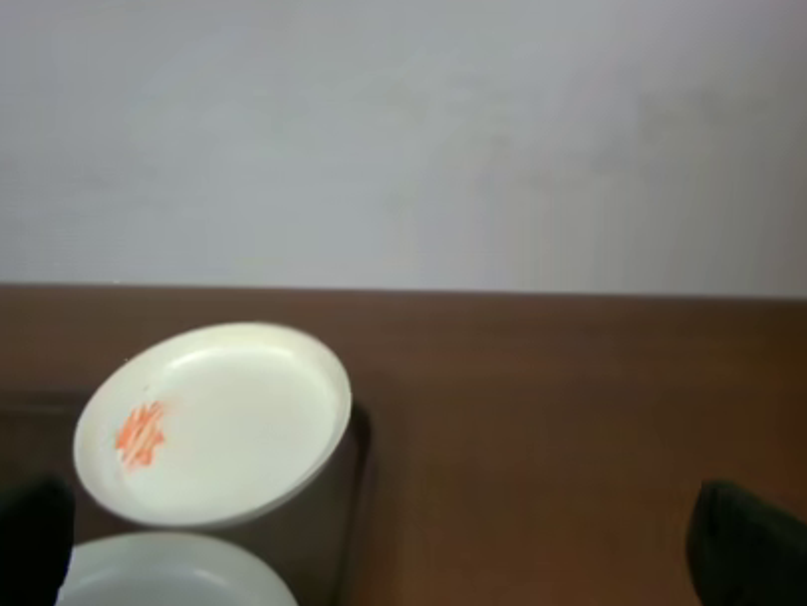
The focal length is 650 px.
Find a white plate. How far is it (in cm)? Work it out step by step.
Position in the image: (212, 423)
Endpoints: (81, 476), (346, 377)
Span in pixels = √((346 - 81)² + (476 - 377)²) = 283 px
Actual span ≈ 18.5 cm
Depth = focal length · actual span / span in pixels = 650 · 18.5 / 283 = 42.5 cm
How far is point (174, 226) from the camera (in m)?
0.666
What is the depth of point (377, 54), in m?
0.569
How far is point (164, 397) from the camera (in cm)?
48.6
